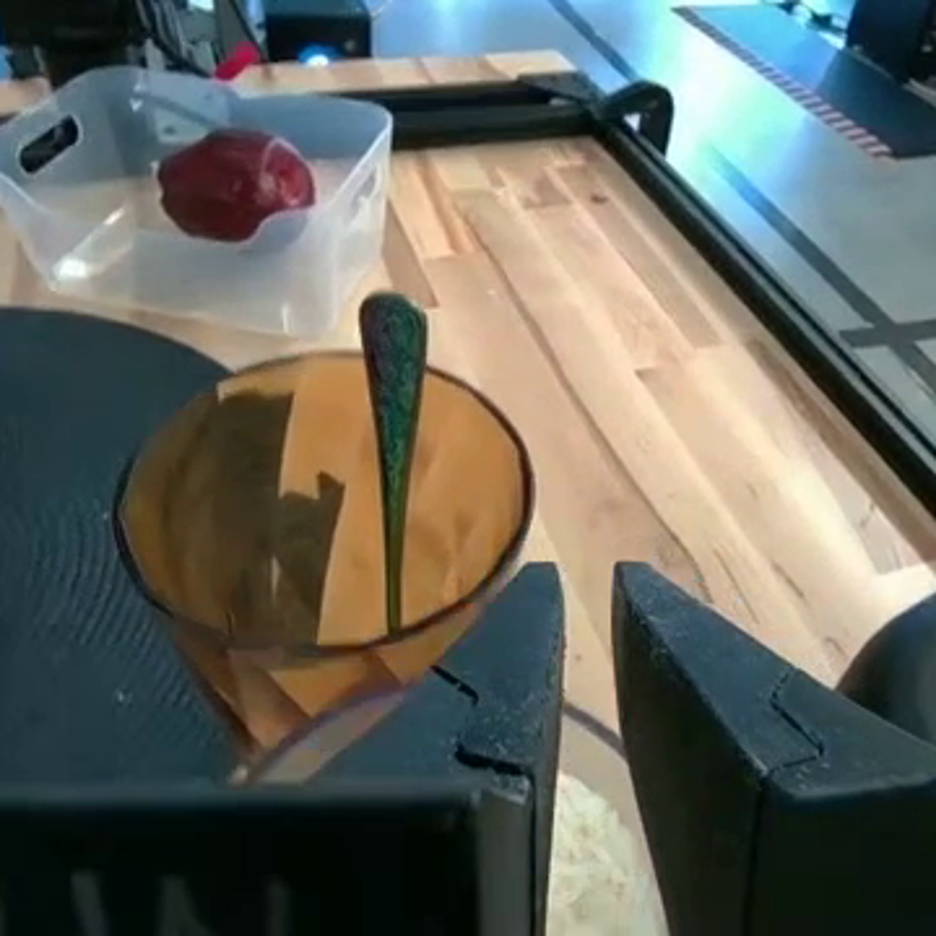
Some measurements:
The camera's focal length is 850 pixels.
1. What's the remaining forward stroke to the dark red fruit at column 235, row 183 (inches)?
15.9 inches
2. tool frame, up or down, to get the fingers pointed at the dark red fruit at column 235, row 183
up
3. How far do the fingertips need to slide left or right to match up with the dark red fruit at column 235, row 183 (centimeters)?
left: 17.2 centimeters
